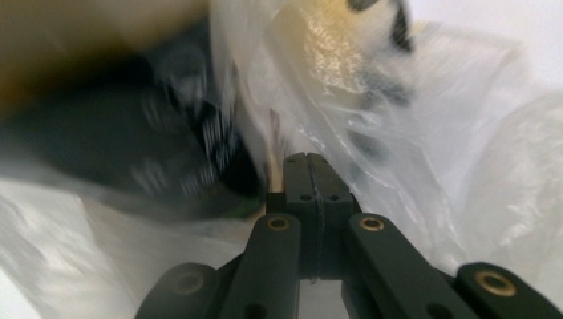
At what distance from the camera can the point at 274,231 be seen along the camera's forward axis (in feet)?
0.221

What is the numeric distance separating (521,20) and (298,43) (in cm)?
13.3

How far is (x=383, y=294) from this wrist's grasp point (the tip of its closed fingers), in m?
0.063

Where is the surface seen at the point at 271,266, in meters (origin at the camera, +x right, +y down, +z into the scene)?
(-0.002, 0.021, 0.057)

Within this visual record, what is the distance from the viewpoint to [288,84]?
160mm

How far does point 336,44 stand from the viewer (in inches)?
6.36

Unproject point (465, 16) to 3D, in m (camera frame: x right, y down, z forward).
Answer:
(0.112, -0.087, 0.174)

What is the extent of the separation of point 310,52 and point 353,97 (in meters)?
0.035

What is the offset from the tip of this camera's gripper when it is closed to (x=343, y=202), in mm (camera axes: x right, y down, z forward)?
(8, 5, -33)

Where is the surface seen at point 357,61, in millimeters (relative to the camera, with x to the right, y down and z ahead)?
(43, -54, 161)

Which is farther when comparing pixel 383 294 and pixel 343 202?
pixel 343 202

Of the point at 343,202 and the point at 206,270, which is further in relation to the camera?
the point at 343,202

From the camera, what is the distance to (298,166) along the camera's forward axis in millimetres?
99

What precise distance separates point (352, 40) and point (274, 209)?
120mm

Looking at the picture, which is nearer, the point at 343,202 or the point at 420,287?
the point at 420,287

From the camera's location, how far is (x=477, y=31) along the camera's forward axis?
0.170m

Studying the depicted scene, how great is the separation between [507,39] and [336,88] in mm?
104

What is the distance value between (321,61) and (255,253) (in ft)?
0.420

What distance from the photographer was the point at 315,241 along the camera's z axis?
8.0cm

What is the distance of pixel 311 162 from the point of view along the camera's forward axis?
105 millimetres

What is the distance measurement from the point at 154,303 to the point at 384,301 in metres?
0.041

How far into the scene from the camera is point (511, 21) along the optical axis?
0.169 meters

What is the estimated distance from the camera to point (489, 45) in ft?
0.550
